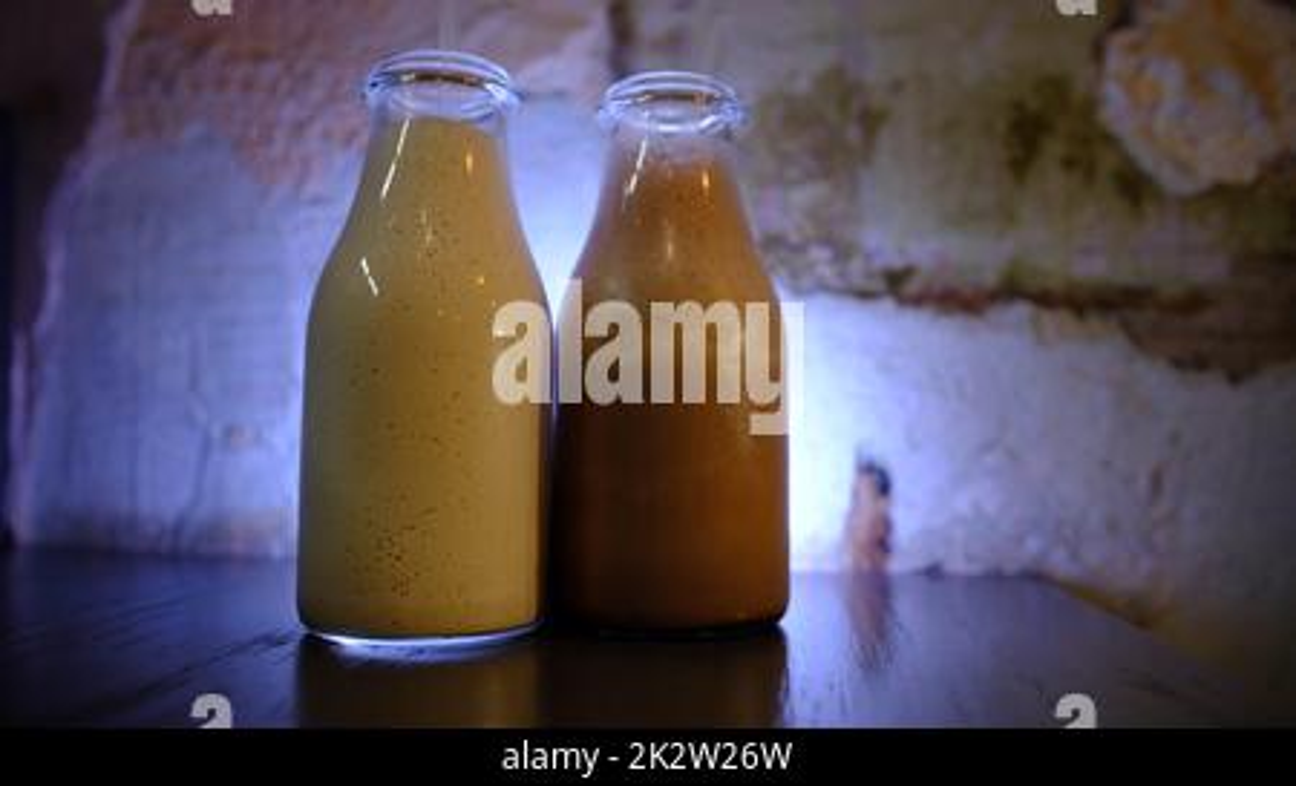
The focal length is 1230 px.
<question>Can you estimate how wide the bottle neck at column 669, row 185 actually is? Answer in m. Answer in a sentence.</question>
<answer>To grasp the bottle neck at column 669, row 185, the gripper must open about 0.043 metres.</answer>
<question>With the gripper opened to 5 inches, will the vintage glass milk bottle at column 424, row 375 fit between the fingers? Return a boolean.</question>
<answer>True</answer>
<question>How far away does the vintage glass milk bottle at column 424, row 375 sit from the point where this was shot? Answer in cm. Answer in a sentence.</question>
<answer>The vintage glass milk bottle at column 424, row 375 is at a depth of 34.4 centimetres.</answer>
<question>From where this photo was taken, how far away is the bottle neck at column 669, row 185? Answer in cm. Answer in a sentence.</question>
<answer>From where the picture was taken, the bottle neck at column 669, row 185 is about 39.2 centimetres away.</answer>
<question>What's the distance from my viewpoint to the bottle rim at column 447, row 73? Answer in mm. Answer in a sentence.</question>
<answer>Looking through the camera, the bottle rim at column 447, row 73 is about 367 millimetres away.</answer>
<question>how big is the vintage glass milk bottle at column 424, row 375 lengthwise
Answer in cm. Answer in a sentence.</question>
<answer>The estimated length of the vintage glass milk bottle at column 424, row 375 is 16.7 centimetres.</answer>
